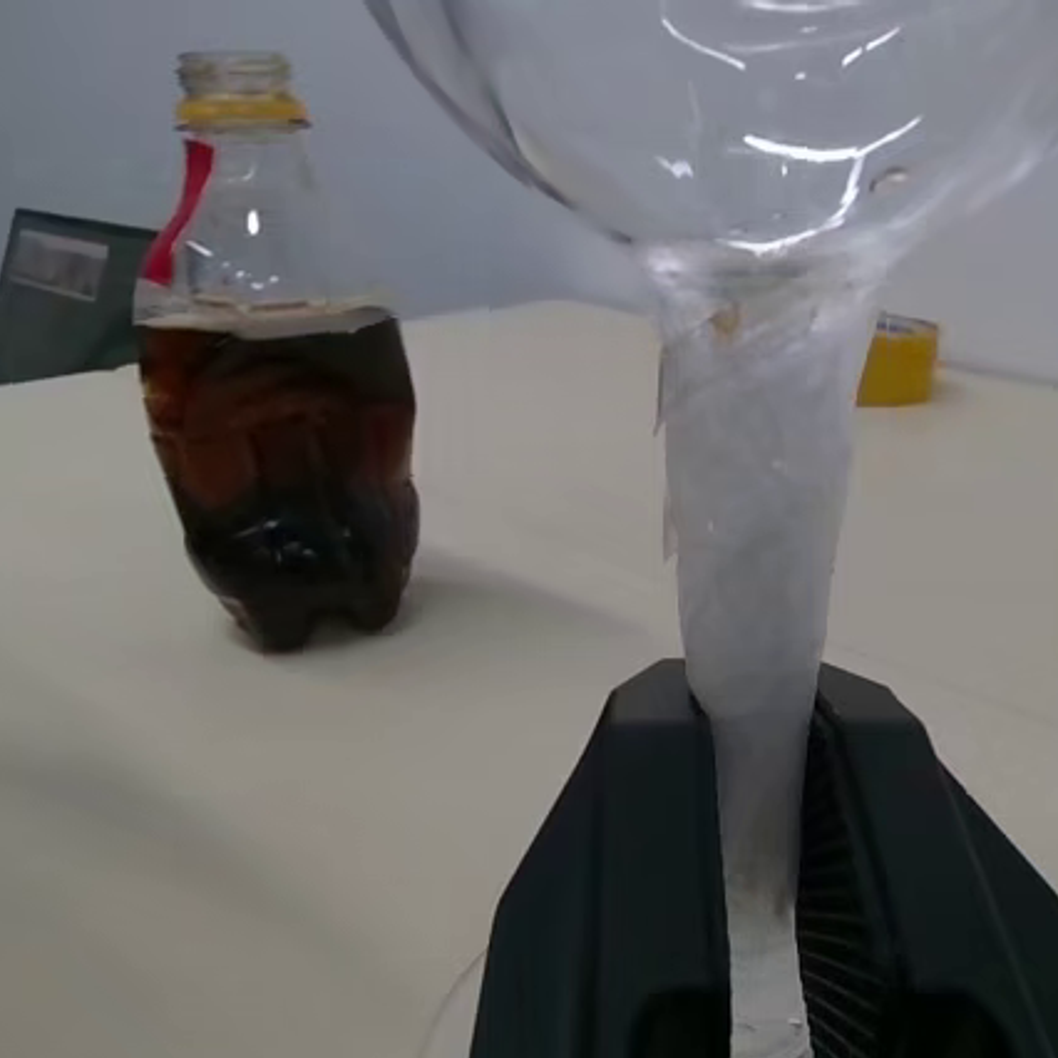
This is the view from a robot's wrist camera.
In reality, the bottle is 2.6 inches wide.
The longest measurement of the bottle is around 5.8 inches.
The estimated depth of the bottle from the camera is 9.9 inches.
